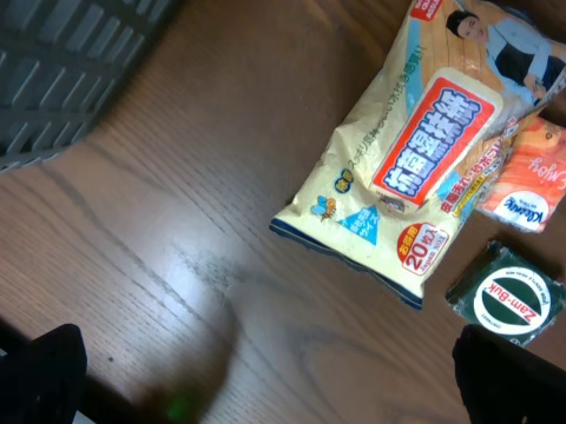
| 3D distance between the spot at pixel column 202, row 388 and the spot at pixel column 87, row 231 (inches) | 7.0 |
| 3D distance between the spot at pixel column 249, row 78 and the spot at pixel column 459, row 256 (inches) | 8.8 |
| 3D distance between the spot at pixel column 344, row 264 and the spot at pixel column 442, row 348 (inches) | 4.5 |
